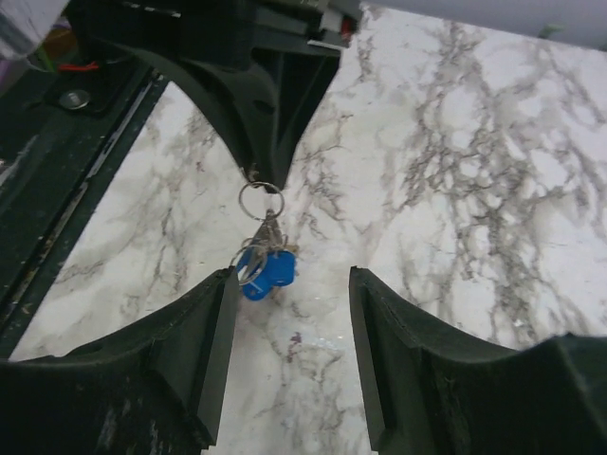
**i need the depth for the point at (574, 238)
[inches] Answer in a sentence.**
In camera coordinates, the point at (574, 238) has a depth of 14.9 in.

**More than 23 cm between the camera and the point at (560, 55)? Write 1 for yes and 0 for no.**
1

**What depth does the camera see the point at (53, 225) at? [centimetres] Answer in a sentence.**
From where the picture was taken, the point at (53, 225) is about 33.9 cm away.

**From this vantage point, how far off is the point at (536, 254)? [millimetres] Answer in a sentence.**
The camera sees the point at (536, 254) at a depth of 364 mm.

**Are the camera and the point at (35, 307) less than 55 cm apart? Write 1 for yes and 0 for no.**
1

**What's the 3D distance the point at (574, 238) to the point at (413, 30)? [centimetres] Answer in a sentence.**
The vector from the point at (574, 238) to the point at (413, 30) has a length of 36.0 cm.

